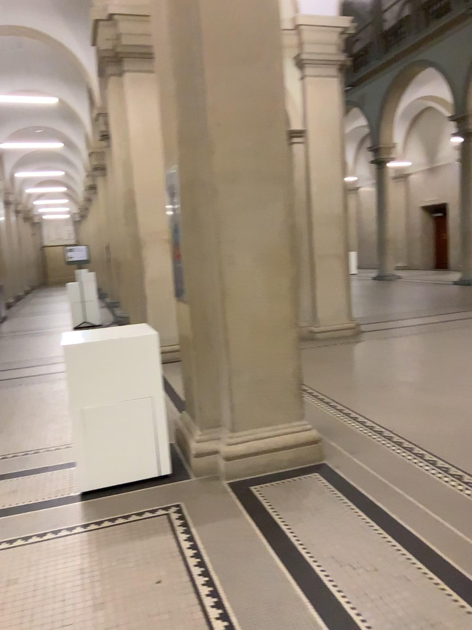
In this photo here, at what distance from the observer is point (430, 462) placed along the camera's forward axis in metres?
3.45

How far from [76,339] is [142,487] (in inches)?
41.5

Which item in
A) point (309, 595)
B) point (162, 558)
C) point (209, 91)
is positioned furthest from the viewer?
point (209, 91)

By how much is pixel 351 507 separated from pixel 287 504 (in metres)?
0.37

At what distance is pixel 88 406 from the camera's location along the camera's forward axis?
3.34 m

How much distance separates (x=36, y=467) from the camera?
383 cm

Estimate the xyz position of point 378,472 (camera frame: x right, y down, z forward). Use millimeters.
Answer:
(918, 1032, 3387)

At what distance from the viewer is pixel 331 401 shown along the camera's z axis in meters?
4.83

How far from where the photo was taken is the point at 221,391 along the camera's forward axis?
3.57m

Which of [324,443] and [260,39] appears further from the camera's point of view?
[324,443]

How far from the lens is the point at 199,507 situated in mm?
3100

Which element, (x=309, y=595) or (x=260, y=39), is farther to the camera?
(x=260, y=39)

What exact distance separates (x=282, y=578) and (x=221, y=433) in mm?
1297

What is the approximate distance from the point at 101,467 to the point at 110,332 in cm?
88

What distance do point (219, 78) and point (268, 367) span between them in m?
1.88

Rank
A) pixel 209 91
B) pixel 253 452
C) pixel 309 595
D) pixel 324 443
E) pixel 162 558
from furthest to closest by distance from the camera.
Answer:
pixel 324 443 > pixel 253 452 > pixel 209 91 > pixel 162 558 > pixel 309 595

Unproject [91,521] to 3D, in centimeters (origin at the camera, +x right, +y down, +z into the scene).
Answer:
(-84, 120, 300)

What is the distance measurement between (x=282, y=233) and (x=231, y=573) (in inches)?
80.9

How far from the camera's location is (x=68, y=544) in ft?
9.17

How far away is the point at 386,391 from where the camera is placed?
495 cm

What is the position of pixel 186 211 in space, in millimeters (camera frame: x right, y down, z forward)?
(-331, -669, 3449)

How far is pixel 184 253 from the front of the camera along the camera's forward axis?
355 centimetres

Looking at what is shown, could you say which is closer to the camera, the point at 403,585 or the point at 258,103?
the point at 403,585
